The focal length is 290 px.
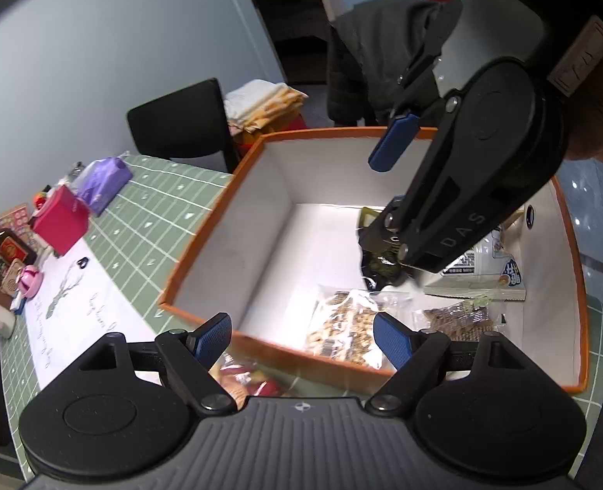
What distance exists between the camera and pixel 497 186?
0.227ft

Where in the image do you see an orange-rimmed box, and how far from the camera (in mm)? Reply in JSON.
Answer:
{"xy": [207, 238], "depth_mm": 250}

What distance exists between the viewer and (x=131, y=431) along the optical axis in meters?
0.043

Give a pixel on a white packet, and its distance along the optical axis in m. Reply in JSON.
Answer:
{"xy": [483, 273], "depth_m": 0.222}

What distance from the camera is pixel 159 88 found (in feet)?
2.936

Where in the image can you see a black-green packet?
(374,257)

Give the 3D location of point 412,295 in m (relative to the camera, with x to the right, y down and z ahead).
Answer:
(0.109, 0.049, 0.269)

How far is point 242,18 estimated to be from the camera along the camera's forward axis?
3.376 feet

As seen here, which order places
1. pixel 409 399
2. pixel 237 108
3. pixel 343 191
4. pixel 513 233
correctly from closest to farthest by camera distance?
pixel 409 399 → pixel 513 233 → pixel 343 191 → pixel 237 108

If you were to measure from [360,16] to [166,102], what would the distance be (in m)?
0.535

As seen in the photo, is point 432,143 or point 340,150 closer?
point 432,143

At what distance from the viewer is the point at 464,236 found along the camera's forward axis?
91mm

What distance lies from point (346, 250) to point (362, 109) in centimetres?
60.4

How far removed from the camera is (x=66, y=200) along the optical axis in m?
0.545

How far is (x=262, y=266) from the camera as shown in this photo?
1.095 feet

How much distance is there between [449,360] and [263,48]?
4.980 ft

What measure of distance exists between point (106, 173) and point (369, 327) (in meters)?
0.708

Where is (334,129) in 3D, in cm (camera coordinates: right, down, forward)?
(3.3, -11.5, 27.4)

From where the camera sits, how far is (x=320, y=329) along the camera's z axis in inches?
10.88

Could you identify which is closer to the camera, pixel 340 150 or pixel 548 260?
pixel 548 260
